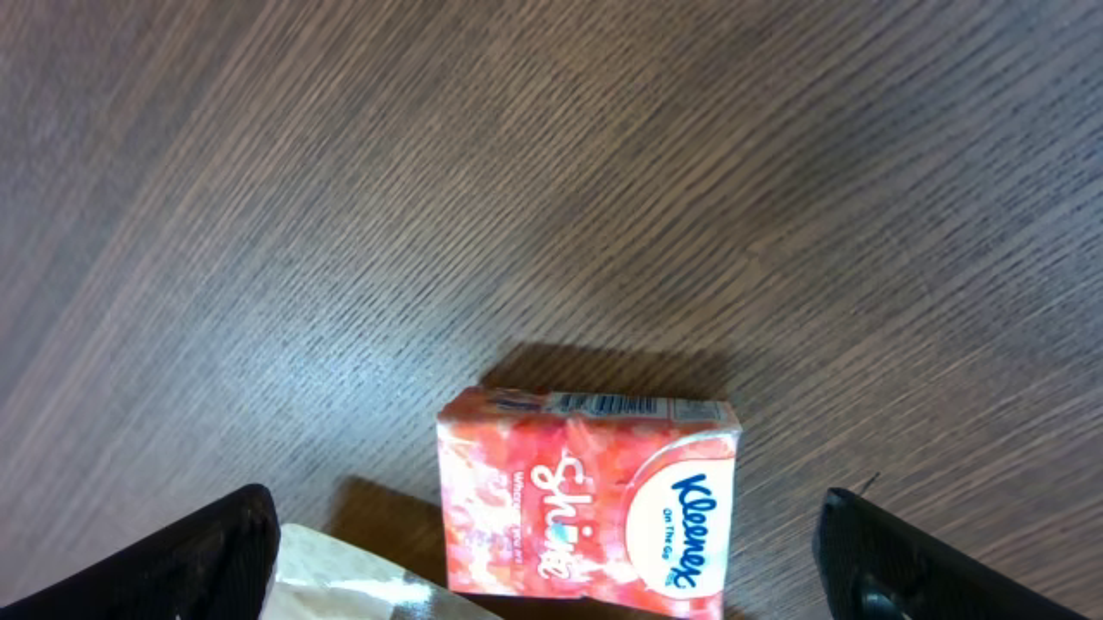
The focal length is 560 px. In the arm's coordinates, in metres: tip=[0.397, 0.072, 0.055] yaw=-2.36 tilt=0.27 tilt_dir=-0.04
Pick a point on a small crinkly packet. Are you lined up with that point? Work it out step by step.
Small crinkly packet: pixel (588, 476)
Where the gripper would land: (579, 413)
Offset right in the image ≈ 0.003 m
Offset up in the image ≈ -0.013 m
Image right, in the arm's axes = (cos(yaw), sin(yaw)) = (cos(-2.36), sin(-2.36)) = (-0.710, -0.704)
Image up, in the arm's axes = (-sin(yaw), cos(yaw)) = (0.704, -0.710)
Move = offset right · image right + offset up · image up = 0.003 · (-0.710, -0.704) + (-0.013) · (0.704, -0.710) = (-0.011, 0.007) m
Goal = tip + move = (0.397, 0.072) + (-0.011, 0.007) = (0.386, 0.079) m
Distance to move = √((-0.011)² + 0.007²) = 0.013 m
Lined up (within 0.02 m)? 0.013 < 0.02, so yes
